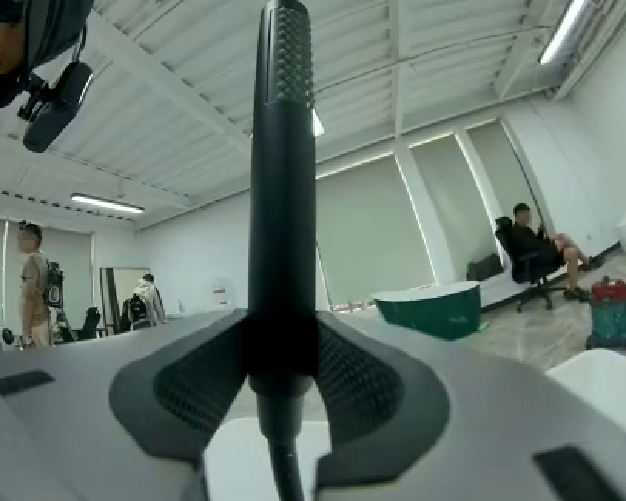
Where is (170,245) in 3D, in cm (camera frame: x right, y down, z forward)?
(-297.3, 0.8, 439.1)

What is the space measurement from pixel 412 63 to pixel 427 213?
2.049 meters

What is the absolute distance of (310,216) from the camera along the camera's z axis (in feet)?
0.395

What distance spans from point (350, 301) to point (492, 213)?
8.015 ft

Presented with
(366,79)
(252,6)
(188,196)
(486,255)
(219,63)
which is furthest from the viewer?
(188,196)

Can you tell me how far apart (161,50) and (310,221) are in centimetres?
218.8

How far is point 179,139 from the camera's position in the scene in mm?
2335

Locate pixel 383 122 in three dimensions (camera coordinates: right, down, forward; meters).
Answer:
(1.124, -1.882, 3.158)

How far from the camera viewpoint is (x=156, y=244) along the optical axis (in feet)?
14.758

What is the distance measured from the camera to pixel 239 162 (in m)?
3.317

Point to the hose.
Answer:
(282, 487)

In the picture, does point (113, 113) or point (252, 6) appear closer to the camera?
point (252, 6)

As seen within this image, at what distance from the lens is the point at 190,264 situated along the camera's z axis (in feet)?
13.887

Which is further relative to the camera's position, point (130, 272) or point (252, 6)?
point (130, 272)

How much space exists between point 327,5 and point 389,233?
9.857 ft

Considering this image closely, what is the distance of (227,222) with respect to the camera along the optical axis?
159.58 inches

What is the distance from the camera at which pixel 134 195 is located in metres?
3.051

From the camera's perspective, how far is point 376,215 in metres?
3.576
